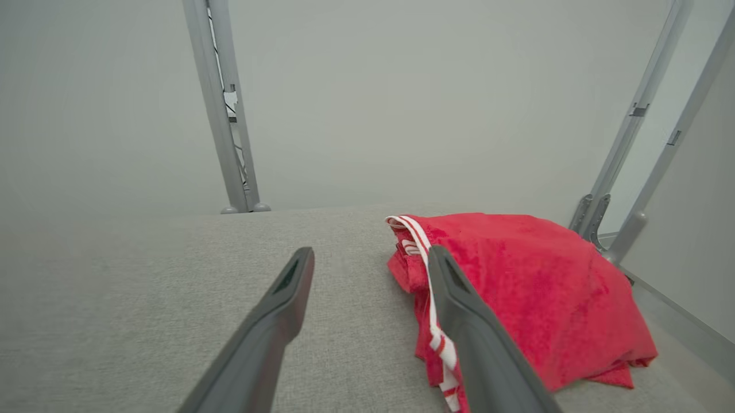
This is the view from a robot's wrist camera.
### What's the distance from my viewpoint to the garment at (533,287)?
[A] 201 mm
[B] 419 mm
[A] 201 mm

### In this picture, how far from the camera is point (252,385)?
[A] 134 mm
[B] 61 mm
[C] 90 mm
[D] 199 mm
[B] 61 mm

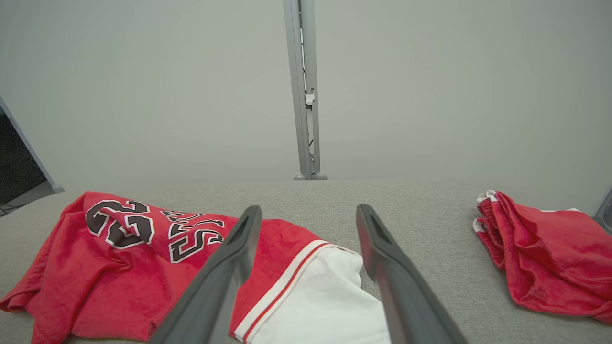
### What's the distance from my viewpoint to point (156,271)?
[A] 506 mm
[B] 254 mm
[B] 254 mm

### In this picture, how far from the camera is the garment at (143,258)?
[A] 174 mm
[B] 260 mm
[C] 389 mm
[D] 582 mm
[B] 260 mm

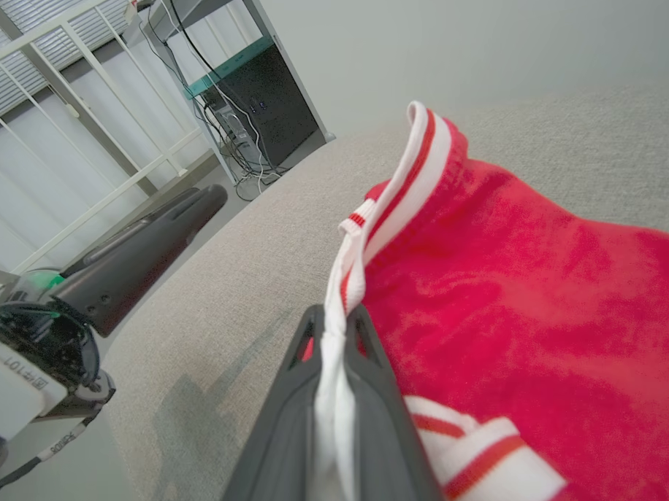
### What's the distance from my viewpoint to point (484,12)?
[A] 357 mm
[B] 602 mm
[B] 602 mm

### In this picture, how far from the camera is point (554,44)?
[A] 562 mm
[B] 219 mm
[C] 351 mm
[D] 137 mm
[A] 562 mm

